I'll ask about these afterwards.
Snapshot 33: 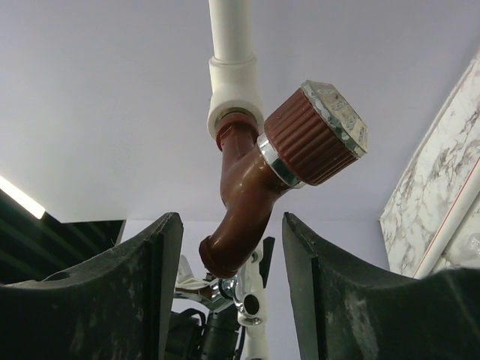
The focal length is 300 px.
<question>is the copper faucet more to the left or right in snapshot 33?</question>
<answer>Right</answer>
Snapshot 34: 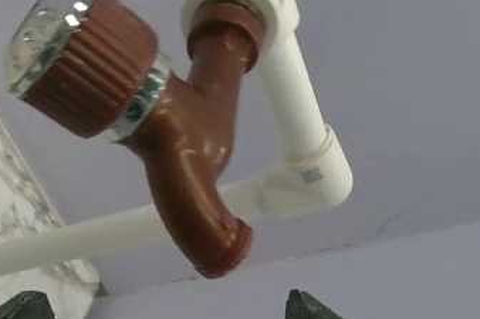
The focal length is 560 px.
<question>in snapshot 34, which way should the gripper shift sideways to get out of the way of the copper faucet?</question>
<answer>Right</answer>
